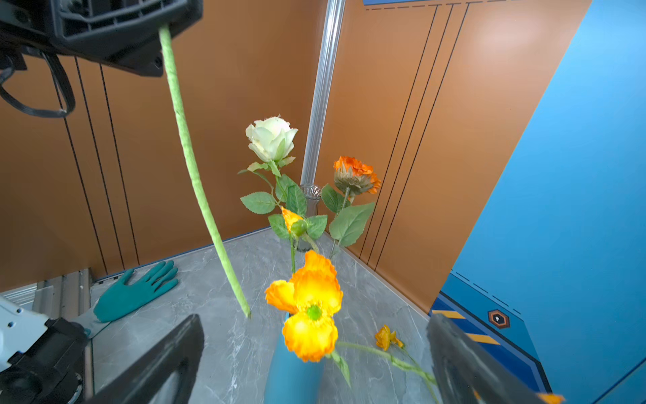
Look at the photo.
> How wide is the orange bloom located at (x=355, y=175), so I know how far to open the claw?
about 7.3 cm
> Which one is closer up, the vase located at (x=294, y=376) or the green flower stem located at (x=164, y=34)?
the green flower stem
